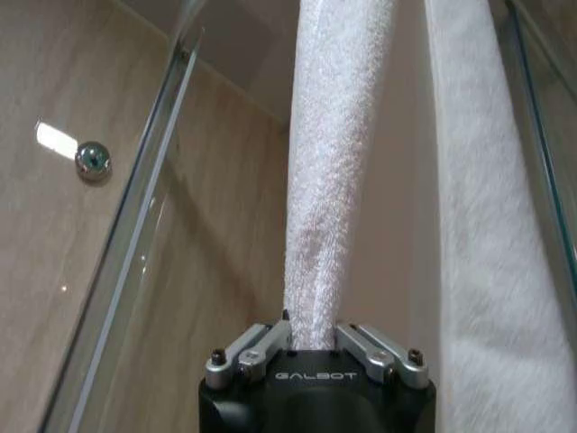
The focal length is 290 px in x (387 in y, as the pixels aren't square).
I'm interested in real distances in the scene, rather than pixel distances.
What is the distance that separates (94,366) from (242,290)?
61.4cm

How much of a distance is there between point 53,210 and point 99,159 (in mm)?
151

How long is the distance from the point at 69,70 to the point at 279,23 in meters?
0.646

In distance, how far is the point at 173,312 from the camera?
869 mm

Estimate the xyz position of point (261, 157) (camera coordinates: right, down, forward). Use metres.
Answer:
(-0.118, -0.190, 1.157)

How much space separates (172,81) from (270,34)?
1.517 ft

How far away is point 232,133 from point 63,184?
1.750 ft

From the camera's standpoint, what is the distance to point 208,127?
41.60 inches

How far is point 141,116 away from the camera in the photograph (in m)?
0.940

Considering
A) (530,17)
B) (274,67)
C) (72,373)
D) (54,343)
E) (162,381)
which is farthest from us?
(274,67)

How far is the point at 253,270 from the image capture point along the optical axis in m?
1.038

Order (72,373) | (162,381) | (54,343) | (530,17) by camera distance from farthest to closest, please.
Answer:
(162,381)
(54,343)
(530,17)
(72,373)

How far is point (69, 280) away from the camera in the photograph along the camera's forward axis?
758 mm

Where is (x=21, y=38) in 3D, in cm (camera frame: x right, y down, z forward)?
(-76.2, -38.8, 83.0)

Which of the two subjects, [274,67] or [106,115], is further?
[274,67]

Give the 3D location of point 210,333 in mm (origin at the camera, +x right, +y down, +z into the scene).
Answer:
(-251, 261, 913)

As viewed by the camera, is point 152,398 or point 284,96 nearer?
point 152,398

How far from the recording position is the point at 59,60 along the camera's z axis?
0.862 meters

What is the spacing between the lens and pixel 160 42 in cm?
103.8

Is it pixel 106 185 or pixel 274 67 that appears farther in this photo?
pixel 274 67

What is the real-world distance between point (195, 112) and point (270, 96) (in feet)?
0.977

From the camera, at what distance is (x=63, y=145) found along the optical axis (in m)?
0.819

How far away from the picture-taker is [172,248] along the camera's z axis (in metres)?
0.904
